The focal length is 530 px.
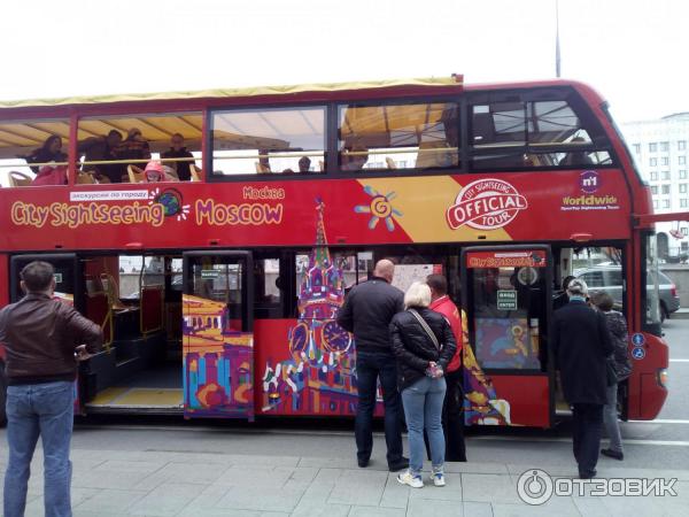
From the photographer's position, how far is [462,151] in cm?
585

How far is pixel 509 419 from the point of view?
18.8 ft

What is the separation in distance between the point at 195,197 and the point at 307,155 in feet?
4.53

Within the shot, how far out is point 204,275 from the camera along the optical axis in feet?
20.4

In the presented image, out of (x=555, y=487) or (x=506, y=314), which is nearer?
(x=555, y=487)

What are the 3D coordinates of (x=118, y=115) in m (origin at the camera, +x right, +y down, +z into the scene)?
(-2.72, -1.72, 6.42)

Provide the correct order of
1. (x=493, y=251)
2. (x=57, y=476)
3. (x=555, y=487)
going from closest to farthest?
(x=57, y=476)
(x=555, y=487)
(x=493, y=251)

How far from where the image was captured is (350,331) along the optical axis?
5199 mm

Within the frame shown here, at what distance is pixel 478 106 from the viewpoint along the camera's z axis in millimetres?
5836

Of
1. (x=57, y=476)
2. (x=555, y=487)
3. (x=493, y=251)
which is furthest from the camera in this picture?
(x=493, y=251)

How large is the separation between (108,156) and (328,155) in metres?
2.94

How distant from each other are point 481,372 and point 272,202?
299 centimetres

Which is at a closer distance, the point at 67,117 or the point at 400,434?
the point at 400,434

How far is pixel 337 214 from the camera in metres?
5.98

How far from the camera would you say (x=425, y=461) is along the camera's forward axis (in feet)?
17.2

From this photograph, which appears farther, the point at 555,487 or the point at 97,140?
the point at 97,140

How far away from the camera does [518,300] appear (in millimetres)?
5809

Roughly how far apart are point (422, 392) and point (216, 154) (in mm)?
3605

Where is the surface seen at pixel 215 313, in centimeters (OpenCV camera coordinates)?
(-150, 63, 619)

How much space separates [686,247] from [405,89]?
86.4 meters

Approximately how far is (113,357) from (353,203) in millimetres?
4113

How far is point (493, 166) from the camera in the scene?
5.81m

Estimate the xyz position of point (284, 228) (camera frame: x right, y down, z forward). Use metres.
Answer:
(-0.69, -0.35, 6.07)
